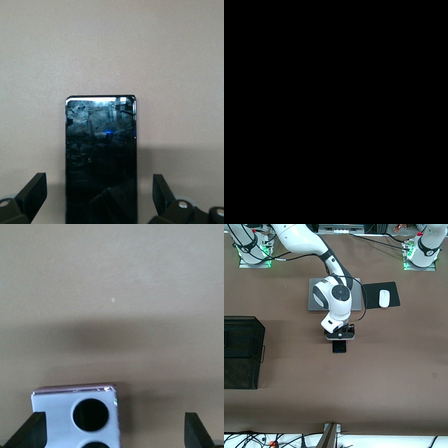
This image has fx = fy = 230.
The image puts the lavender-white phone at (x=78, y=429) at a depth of 8 inches.
